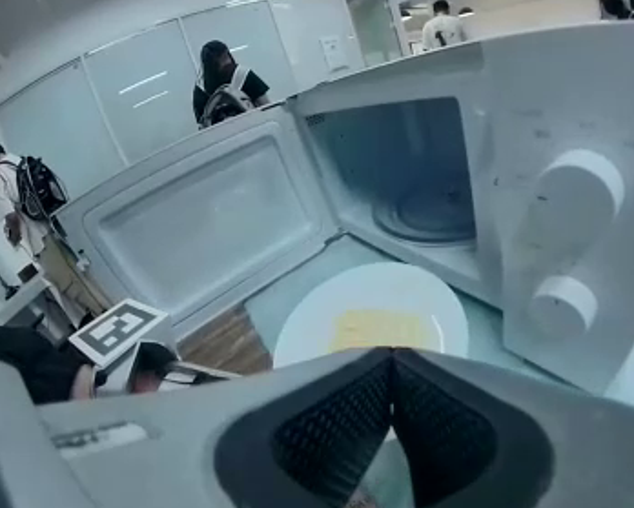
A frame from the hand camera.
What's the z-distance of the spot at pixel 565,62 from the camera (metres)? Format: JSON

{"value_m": 0.060}

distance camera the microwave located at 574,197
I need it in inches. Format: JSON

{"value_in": 3.0}

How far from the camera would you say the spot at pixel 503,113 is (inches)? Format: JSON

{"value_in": 3.8}

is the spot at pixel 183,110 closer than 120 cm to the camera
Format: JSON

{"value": false}

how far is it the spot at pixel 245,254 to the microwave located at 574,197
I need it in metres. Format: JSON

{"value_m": 0.421}

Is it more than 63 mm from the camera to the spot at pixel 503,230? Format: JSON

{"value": true}

